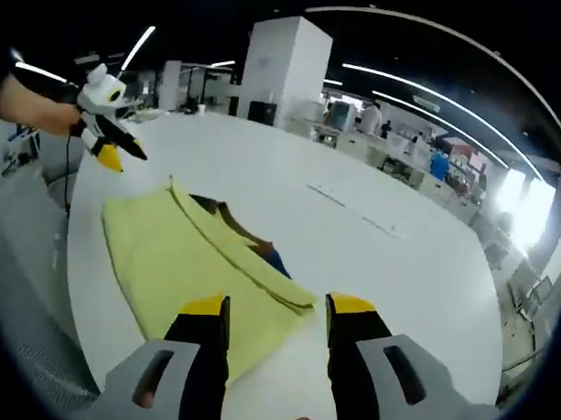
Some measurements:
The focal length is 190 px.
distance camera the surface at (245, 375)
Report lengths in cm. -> 13.2 centimeters
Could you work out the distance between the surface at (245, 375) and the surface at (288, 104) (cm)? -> 321.1 centimeters
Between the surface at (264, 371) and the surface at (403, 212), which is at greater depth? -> The surface at (403, 212)
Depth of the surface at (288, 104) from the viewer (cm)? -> 276.4 centimeters
